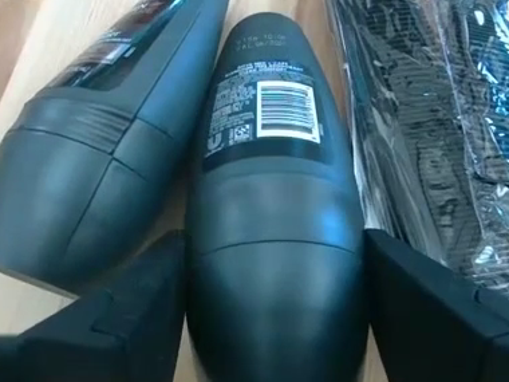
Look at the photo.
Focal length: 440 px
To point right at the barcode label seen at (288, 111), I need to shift 2 mm to the right and 32 mm up.
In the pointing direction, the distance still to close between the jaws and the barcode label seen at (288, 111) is 10 mm.
